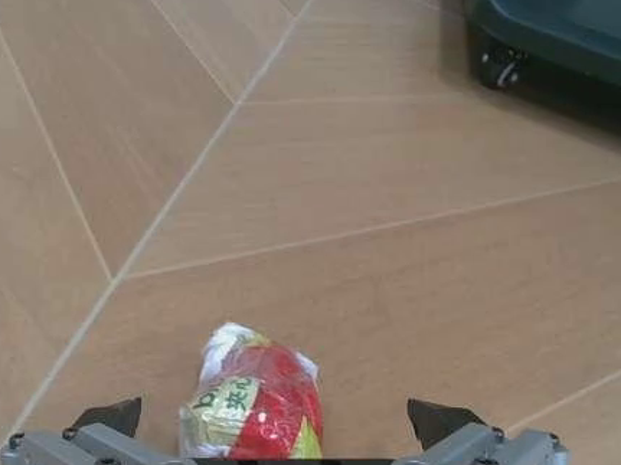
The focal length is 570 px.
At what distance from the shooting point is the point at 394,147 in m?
0.425

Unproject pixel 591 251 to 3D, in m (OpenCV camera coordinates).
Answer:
(0.190, 0.014, 0.404)

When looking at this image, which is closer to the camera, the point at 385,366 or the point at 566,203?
the point at 385,366

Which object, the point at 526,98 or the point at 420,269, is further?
the point at 526,98

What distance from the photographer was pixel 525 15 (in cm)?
48.7

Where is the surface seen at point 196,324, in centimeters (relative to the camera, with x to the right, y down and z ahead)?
(-5.3, 4.3, 25.8)

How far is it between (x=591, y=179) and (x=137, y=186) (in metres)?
0.365

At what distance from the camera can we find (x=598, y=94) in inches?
24.10

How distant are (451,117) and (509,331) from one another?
0.228m

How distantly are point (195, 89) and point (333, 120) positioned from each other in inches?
4.05

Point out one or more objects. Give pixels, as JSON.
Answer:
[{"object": "wrapper", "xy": [251, 399]}]

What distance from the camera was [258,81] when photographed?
435 mm

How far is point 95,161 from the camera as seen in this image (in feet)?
1.024

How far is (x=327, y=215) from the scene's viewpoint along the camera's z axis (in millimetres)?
343

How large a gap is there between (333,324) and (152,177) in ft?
0.435

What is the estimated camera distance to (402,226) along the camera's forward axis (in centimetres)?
35.7

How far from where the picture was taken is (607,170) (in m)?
0.502

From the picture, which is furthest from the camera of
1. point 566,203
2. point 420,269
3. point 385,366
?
point 566,203
